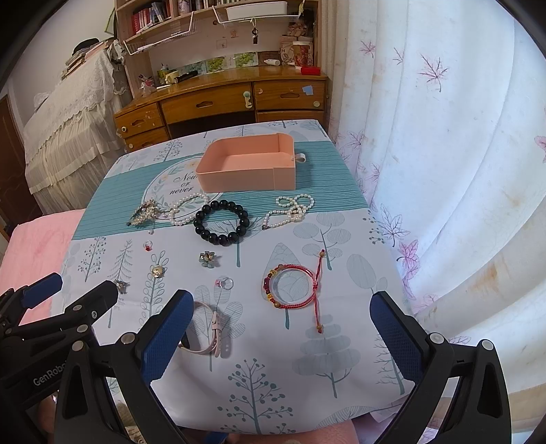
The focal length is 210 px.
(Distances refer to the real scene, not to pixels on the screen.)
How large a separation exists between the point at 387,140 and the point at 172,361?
63.7cm

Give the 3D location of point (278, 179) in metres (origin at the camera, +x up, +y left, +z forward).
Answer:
(0.071, -0.010, 0.354)

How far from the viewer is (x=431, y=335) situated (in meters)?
0.057

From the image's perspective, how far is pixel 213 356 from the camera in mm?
203

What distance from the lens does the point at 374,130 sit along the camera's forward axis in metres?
0.494

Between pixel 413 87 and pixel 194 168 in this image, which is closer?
pixel 413 87

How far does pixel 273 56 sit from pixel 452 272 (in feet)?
4.954

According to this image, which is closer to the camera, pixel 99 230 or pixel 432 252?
pixel 432 252

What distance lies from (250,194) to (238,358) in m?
0.263

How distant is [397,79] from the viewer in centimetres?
33.0

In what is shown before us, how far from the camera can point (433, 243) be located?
27.4 centimetres

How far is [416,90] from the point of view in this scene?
253 mm

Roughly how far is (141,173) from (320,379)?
22.82 inches

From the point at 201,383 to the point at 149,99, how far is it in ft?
4.216

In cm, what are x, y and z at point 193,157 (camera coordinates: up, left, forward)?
(16.3, 19.9, 48.4)

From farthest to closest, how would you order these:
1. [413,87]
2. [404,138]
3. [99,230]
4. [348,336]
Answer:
[99,230] > [404,138] > [413,87] > [348,336]

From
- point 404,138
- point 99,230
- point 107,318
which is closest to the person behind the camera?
point 107,318

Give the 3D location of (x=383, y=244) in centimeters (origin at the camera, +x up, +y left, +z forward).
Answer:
(-3.1, -16.3, 28.4)

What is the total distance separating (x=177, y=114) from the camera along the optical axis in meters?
0.937

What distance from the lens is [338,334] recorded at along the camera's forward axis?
210 mm

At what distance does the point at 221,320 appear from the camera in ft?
0.764

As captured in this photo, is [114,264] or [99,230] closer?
[114,264]

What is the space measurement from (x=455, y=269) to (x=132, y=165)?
77.6cm
